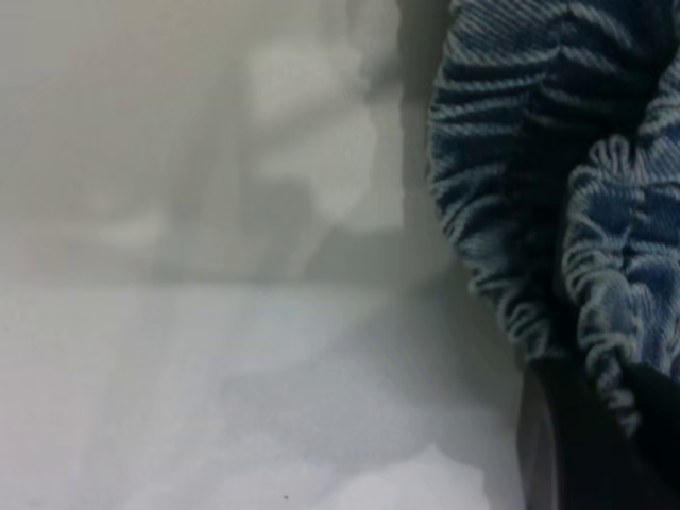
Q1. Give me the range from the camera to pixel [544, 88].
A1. Approximately 12.6 centimetres

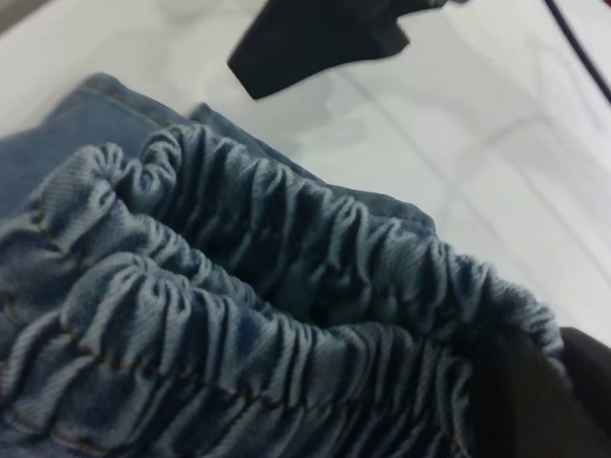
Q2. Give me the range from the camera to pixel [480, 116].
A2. Approximately 34.5 centimetres

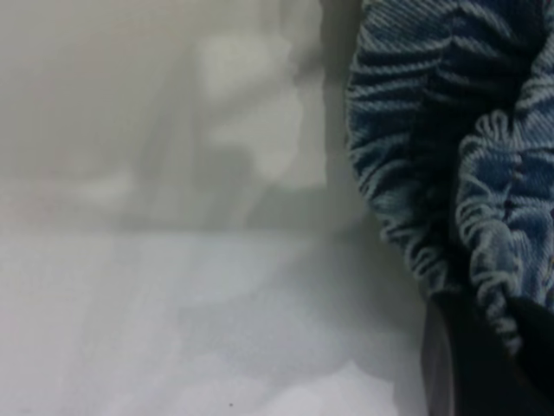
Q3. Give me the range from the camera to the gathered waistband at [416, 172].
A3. Approximately 13.2 centimetres

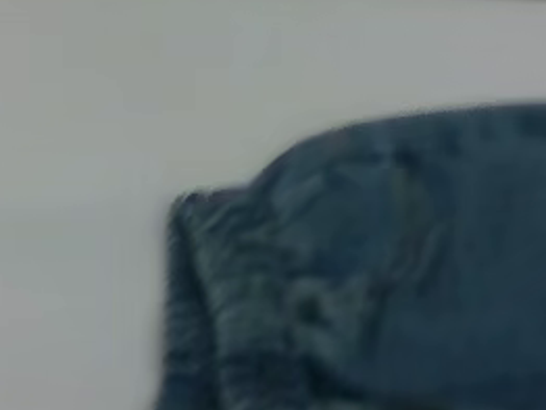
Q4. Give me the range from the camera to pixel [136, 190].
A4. Approximately 60.3 centimetres

